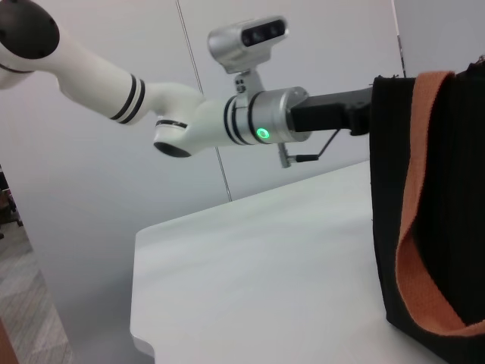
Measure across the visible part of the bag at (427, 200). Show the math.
True size ≈ 21.6 cm
Edge pixels: (427, 73), (427, 346)
Size in the image = 346 - 73 = 273 px
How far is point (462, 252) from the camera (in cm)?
32.3
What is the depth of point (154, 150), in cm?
88.1
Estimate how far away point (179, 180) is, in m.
0.901
